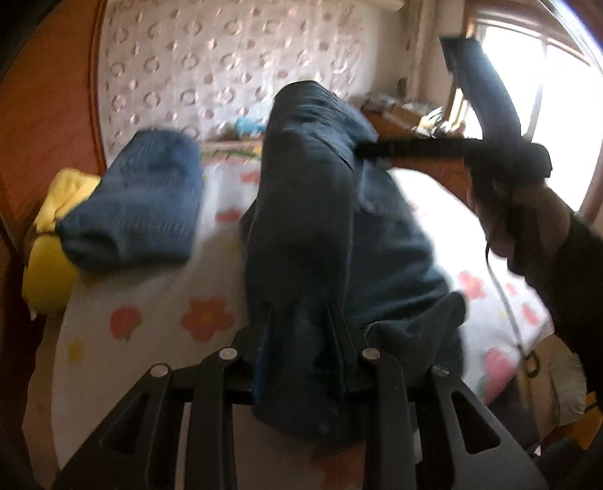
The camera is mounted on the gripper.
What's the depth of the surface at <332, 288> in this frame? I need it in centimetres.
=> 12.3
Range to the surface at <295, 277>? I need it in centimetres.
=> 12.3
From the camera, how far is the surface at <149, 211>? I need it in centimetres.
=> 20.4
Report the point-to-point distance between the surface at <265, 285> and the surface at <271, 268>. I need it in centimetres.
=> 1.0
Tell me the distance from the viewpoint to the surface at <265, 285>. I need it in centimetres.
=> 12.3
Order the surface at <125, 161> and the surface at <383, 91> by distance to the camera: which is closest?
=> surface at <125, 161>
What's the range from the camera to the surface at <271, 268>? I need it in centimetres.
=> 12.4
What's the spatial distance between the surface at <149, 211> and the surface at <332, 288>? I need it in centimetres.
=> 20.3
